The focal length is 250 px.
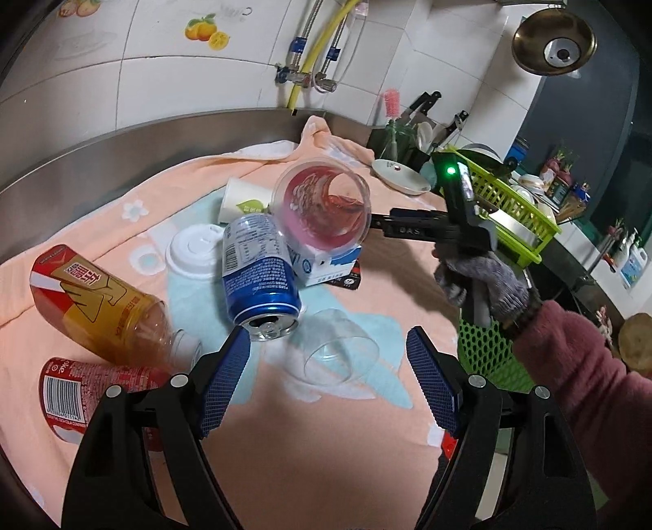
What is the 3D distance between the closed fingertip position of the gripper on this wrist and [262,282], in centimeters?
8.5

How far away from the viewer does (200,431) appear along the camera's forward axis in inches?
2.26

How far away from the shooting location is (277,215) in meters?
0.236

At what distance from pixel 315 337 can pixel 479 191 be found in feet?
1.983

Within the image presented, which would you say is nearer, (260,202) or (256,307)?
(256,307)

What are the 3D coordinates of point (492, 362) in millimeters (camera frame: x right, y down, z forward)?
(399, 240, 483)

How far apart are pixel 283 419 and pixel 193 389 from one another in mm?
134

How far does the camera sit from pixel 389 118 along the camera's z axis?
2.248ft

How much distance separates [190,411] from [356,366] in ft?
0.637

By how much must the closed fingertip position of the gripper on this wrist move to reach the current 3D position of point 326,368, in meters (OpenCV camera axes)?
(-0.002, 0.063, 0.092)

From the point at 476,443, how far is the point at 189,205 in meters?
0.405

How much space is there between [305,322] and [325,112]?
712 mm

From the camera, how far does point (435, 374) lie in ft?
0.273

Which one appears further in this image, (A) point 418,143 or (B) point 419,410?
(A) point 418,143

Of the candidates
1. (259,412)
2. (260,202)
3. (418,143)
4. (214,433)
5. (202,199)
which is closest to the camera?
(214,433)

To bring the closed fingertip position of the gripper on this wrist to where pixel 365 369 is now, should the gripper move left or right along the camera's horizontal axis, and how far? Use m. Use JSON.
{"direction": "right", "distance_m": 0.037}

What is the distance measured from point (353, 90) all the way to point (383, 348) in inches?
29.29

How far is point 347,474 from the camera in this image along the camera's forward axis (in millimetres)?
149

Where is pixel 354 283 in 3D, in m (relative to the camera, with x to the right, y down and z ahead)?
(0.031, 0.023, 0.303)

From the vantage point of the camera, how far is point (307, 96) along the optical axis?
605 mm

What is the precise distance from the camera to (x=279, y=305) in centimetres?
19.2

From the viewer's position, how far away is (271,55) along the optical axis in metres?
0.392

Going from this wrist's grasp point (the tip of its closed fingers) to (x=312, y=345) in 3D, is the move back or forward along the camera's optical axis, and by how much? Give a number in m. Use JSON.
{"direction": "forward", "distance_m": 0.094}

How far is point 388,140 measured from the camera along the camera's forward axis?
729 mm

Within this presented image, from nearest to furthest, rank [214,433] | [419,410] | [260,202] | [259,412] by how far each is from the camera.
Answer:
[214,433] < [259,412] < [419,410] < [260,202]

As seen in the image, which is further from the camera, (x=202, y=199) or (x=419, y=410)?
(x=202, y=199)

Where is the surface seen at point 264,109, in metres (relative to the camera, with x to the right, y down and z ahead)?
(-0.143, -0.348, 0.476)
